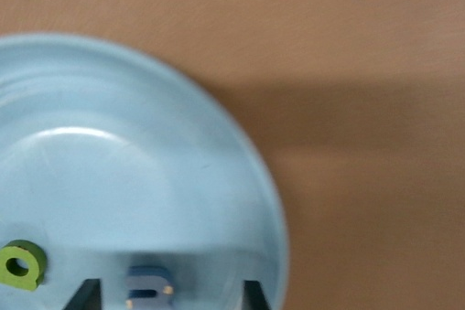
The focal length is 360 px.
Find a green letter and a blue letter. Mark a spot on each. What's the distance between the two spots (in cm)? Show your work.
Green letter: pixel (13, 264), depth: about 18.1 cm
Blue letter: pixel (149, 297), depth: about 17.8 cm
Difference in the image plane: about 7.2 cm
Depth difference = 18.1 - 17.8 = 0.3 cm
Total distance = sqrt(difference in the image plane^2 + depth difference^2) = sqrt(7.2^2 + 0.3^2) = 7.2 cm
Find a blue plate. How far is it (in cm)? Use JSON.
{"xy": [200, 134], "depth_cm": 15.8}
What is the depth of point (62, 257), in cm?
18.5
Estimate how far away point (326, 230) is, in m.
0.18
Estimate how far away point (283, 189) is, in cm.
17.4
